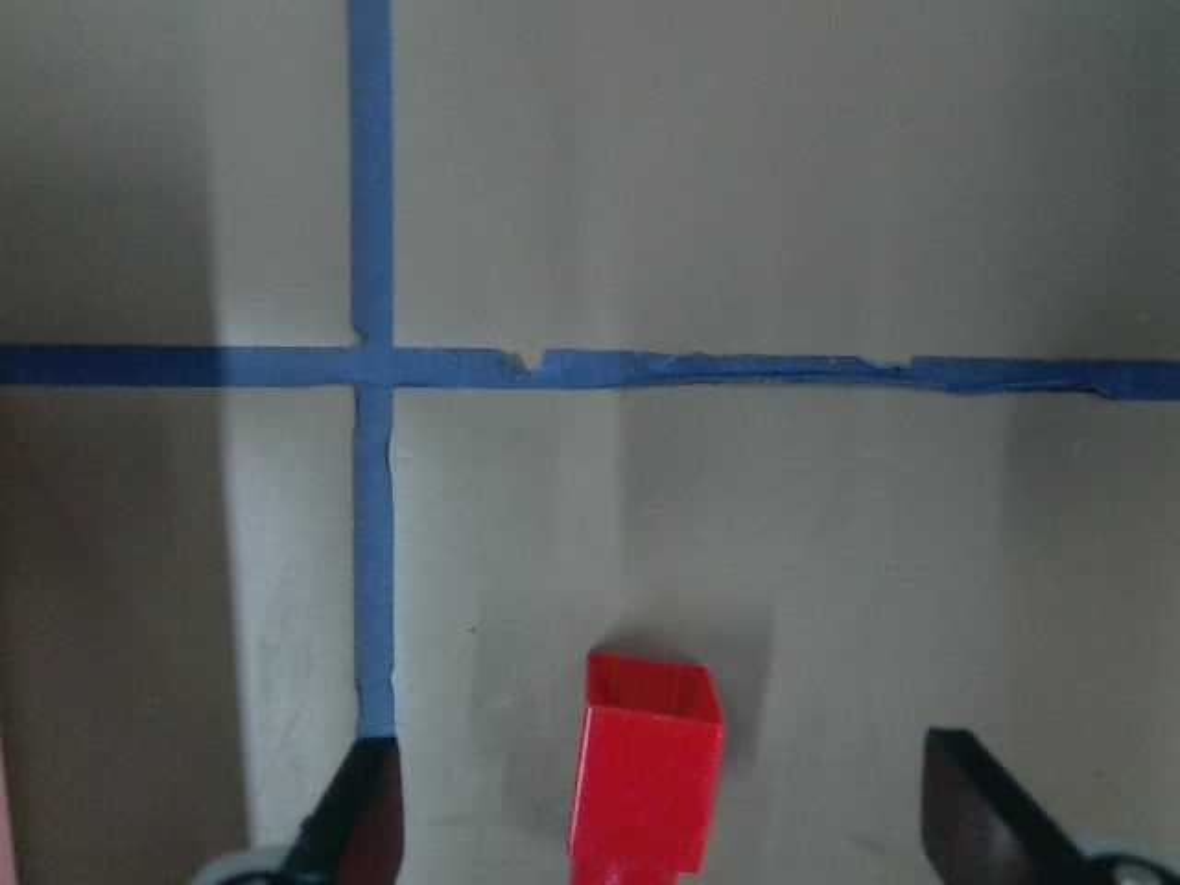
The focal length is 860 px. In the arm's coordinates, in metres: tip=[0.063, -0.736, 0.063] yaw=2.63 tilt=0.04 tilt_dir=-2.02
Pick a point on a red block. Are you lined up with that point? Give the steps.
Red block: at (649, 760)
Going straight down, the gripper lands at: (643, 667)
Gap right in the picture ~ 0.000 m
Gap up in the picture ~ -0.014 m
Picture right, in the arm's axes = (cos(yaw), sin(yaw)) = (cos(2.63), sin(2.63)) = (-0.872, 0.490)
Picture up, in the arm's axes = (-sin(yaw), cos(yaw)) = (-0.490, -0.872)
Move = gap right * picture right + gap up * picture up = 0.000 * (-0.872, 0.490) + (-0.014) * (-0.490, -0.872) = (0.007, 0.012) m
Target = tip + move = (0.063, -0.736) + (0.007, 0.012) = (0.070, -0.724) m
Length of the move = sqrt(0.007**2 + 0.012**2) = 0.014 m
Lined up (within 0.02 m)? 0.014 < 0.02, so yes
